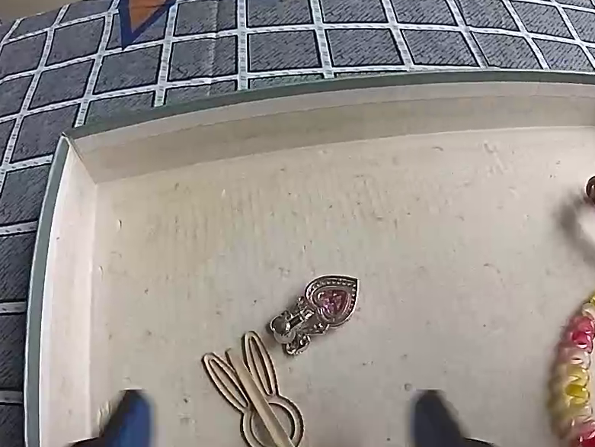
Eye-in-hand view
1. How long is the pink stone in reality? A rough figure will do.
3 centimetres.
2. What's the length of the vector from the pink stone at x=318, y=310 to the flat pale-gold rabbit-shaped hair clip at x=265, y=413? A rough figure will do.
4 centimetres.
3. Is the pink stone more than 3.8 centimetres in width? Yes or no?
No.
